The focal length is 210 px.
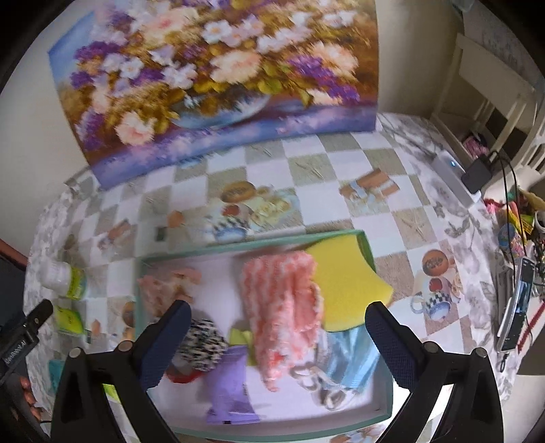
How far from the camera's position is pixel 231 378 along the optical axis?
179 mm

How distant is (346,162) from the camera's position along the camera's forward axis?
1.007 feet

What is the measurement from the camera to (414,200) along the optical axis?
0.274 meters

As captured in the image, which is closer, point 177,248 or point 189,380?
point 189,380

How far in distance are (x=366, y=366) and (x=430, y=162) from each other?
372 mm

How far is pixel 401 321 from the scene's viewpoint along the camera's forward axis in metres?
0.212

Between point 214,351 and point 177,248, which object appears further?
point 177,248

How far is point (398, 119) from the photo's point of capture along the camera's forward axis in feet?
1.165

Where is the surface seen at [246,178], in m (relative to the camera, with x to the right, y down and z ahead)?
(-0.046, -0.095, 0.310)

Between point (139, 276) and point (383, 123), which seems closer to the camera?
point (139, 276)

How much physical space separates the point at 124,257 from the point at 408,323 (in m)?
0.430

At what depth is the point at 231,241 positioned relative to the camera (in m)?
0.271

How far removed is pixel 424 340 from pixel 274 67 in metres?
0.441

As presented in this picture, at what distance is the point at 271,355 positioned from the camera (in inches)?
6.53

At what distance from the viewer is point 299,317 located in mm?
182

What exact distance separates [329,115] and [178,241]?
1.056 ft

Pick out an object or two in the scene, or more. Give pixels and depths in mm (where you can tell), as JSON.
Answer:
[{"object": "yellow sponge", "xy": [344, 283], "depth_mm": 190}, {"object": "purple packet", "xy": [228, 388], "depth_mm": 169}, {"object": "phone", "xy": [518, 307]}, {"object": "flower painting", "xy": [211, 85], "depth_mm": 248}, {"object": "blue face mask", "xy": [351, 361], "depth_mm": 175}, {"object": "pink-and-white cloth", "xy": [283, 303], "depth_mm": 174}]

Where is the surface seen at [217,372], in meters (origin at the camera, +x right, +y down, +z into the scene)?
(-0.061, 0.136, 0.178)
